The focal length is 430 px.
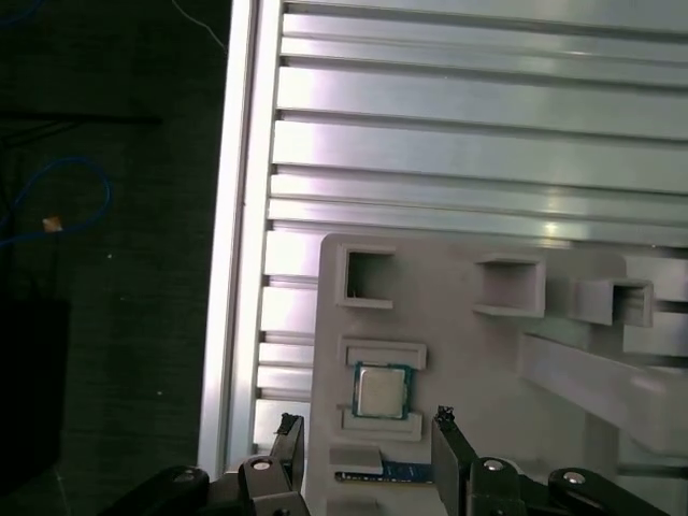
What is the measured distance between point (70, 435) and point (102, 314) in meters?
0.33

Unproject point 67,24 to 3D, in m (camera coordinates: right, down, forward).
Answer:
(-0.766, -0.660, 1.162)

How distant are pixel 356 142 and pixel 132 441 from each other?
1.15m

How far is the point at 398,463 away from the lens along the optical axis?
11.43 inches

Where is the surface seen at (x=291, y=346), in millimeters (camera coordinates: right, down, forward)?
(-37, 59, 302)

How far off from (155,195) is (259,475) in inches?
46.65

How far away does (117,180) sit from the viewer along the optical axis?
1.15 meters

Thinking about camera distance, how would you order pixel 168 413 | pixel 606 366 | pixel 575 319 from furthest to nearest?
1. pixel 168 413
2. pixel 575 319
3. pixel 606 366

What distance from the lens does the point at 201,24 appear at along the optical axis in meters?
1.17

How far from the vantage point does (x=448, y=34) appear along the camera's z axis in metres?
0.31

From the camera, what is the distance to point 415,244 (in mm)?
298

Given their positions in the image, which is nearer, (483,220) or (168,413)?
(483,220)

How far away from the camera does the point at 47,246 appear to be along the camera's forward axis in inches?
44.96

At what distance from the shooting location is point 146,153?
115.5cm

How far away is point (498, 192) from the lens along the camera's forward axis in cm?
30.7

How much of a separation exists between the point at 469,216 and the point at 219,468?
0.25 metres

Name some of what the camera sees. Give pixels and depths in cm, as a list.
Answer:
- cpu (382, 390): 28.1 cm

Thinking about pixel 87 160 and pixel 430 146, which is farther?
pixel 87 160
